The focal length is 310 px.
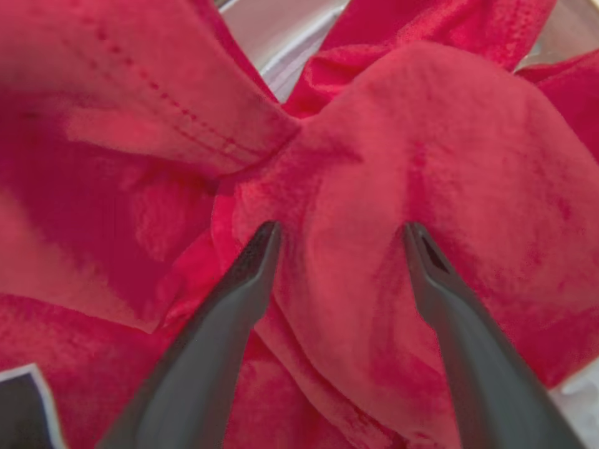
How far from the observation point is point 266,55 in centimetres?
12.7

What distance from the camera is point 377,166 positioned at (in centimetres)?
9.2

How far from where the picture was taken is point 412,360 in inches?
4.02

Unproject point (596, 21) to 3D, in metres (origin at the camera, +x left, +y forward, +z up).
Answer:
(-0.120, 0.102, 0.083)

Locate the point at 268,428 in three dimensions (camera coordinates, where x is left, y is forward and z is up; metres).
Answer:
(0.012, 0.119, -0.078)

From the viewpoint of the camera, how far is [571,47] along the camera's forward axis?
0.115 metres

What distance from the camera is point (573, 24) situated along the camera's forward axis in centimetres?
10.9

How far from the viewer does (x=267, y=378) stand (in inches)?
4.72

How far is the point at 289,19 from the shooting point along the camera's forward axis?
12.1 cm

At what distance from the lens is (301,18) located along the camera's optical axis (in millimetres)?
122

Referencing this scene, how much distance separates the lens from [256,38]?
122 millimetres

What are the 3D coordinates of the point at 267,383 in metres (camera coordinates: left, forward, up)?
(0.012, 0.120, -0.061)
